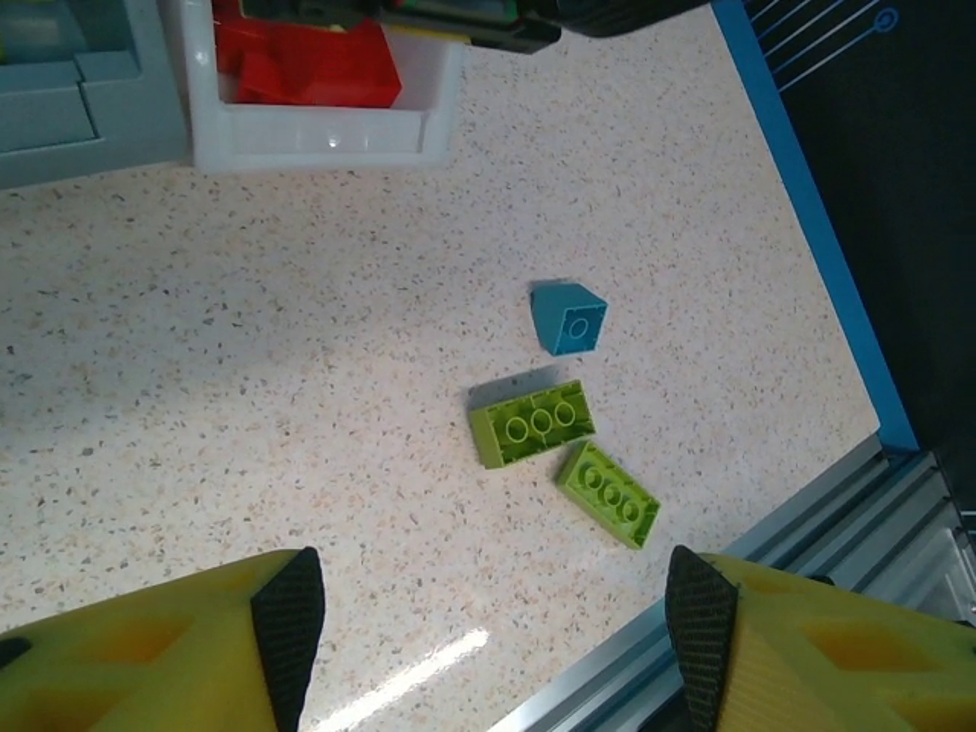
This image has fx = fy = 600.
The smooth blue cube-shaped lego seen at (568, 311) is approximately 4.1 centimeters in width.
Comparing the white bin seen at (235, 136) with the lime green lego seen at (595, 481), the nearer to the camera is the white bin.
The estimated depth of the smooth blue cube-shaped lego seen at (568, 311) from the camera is 34.1 centimeters.
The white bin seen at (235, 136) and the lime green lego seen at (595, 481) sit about 25.0 centimeters from each other.
